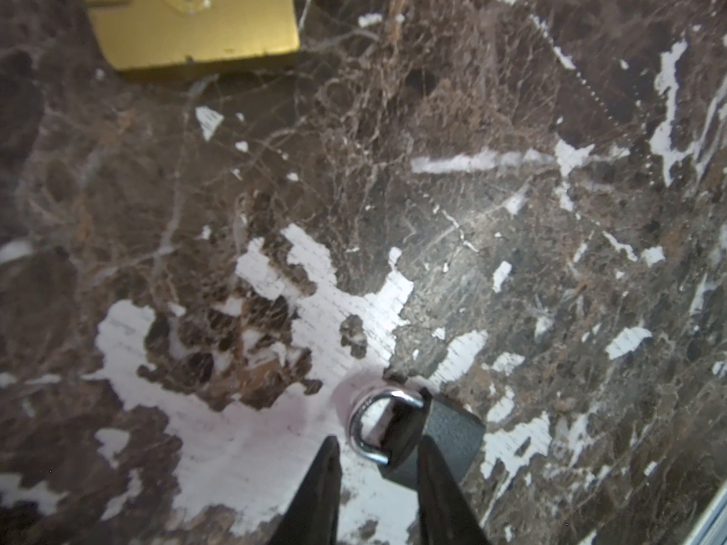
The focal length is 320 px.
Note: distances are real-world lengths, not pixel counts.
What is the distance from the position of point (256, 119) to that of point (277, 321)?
0.054m

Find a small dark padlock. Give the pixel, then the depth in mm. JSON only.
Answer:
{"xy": [453, 432], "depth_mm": 110}

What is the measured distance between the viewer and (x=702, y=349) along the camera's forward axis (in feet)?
0.525

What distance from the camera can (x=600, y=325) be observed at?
0.136 m

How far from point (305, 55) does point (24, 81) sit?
0.062m

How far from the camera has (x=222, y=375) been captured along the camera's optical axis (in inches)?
3.80

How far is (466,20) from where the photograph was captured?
9.5 centimetres

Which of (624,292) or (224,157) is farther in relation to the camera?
(624,292)

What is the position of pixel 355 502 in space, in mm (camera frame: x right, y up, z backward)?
(-3, -81, -119)

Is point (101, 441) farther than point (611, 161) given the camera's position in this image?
No

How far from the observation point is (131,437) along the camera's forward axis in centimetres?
9.3

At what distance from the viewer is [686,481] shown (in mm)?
182

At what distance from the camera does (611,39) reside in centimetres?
11.0

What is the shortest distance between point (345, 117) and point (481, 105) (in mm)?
46

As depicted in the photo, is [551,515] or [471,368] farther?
[551,515]

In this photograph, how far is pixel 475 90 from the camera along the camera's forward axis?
10.0 cm

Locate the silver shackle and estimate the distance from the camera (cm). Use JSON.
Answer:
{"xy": [367, 432], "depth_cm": 11.4}

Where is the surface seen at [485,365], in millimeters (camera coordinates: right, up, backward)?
(48, -34, -123)

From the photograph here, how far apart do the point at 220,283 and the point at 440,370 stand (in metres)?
0.080
